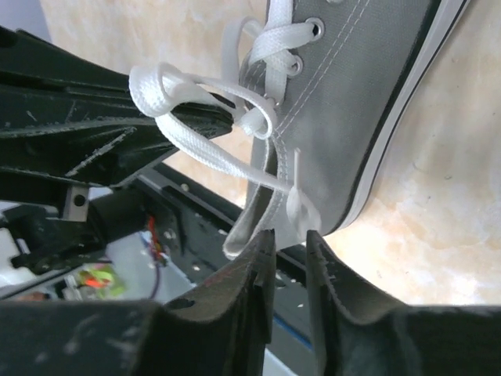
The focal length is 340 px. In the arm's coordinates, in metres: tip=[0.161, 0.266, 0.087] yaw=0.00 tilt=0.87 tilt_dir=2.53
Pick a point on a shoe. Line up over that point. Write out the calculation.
Shoe: pixel (321, 86)
Going straight down, the gripper lands at: (362, 197)
Error right in the image ≈ -0.007 m
Error up in the image ≈ 0.061 m
Image right, in the arm's axes = (cos(yaw), sin(yaw)) = (cos(0.00), sin(0.00)) = (1.000, 0.000)
Image up, in the arm's axes = (-sin(yaw), cos(yaw)) = (0.000, 1.000)
Move = error right · image right + error up · image up = -0.007 · (1.000, 0.000) + 0.061 · (0.000, 1.000) = (-0.007, 0.061) m
Target = tip + move = (0.161, 0.266) + (-0.007, 0.061) = (0.154, 0.327) m
Length of the move = √((-0.007)² + 0.061²) = 0.061 m
Already lined up (within 0.02 m)? 0.061 ≥ 0.02, so no
